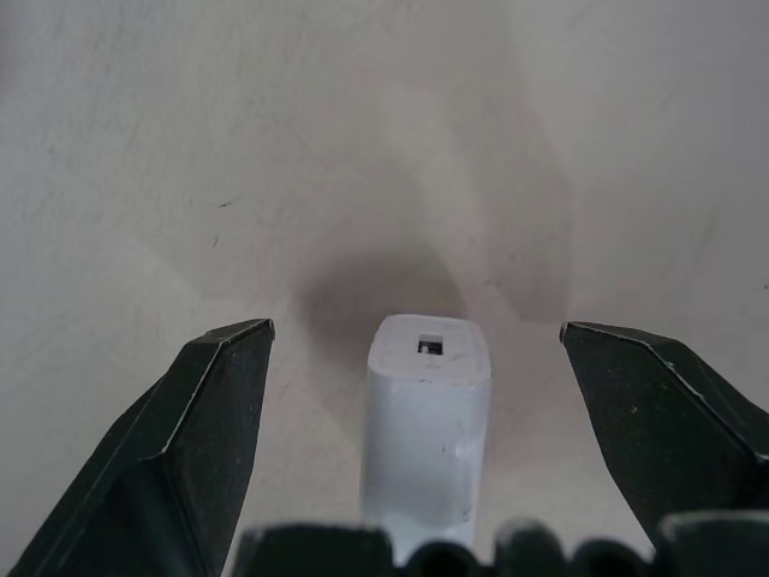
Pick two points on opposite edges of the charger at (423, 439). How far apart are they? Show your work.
Physical size ≈ 2.3 cm
Edge pixels: (364, 436), (484, 443)
Apparent size = √((484 − 364)² + (443 − 436)²) = 120 px
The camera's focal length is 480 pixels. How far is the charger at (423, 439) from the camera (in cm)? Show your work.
Distance from the camera = focal length × physical size / apparent size = 480 × 2.3 / 120 = 9.2 cm
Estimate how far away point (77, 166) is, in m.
0.112
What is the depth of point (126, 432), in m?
0.063
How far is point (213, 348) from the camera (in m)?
0.076
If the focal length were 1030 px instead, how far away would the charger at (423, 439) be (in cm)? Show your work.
Distance from the camera = focal length × physical size / apparent size = 1030 × 2.3 / 120 = 19.7 cm
